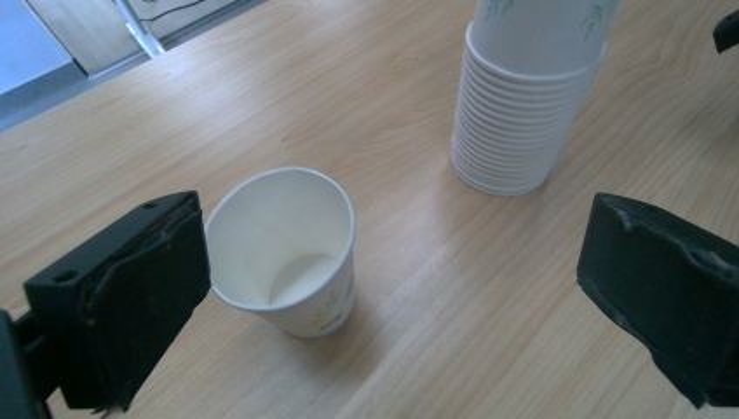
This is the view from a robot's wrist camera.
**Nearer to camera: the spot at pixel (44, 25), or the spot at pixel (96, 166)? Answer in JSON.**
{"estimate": "spot at pixel (96, 166)"}

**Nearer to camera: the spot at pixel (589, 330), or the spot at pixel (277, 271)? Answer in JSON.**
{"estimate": "spot at pixel (589, 330)"}

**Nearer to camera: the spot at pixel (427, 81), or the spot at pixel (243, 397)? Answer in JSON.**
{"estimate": "spot at pixel (243, 397)"}

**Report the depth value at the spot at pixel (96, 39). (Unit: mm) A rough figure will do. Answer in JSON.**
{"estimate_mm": 1422}

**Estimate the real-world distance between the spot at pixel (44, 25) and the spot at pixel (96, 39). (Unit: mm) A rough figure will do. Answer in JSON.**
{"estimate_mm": 147}

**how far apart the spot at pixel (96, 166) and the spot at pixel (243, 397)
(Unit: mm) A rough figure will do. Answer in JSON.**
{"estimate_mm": 243}

